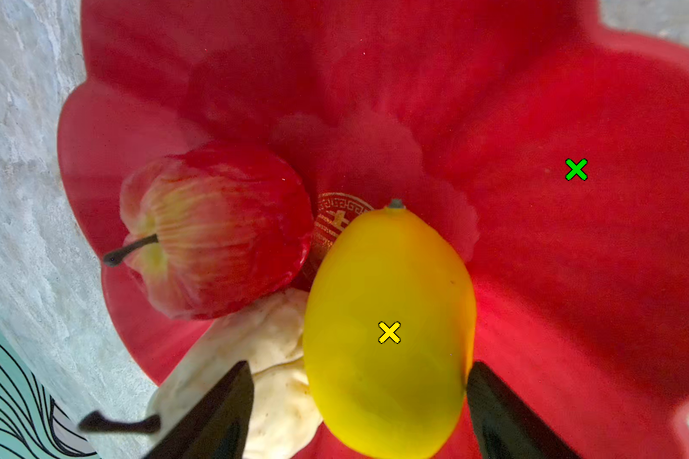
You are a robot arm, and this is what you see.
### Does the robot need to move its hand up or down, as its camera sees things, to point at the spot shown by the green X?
Up

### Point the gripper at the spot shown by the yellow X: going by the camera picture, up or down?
Up

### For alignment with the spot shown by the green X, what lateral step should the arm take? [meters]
0.061 m right

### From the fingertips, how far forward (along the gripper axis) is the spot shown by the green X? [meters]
0.014 m

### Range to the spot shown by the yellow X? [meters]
0.082 m

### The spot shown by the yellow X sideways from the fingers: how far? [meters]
0.010 m right

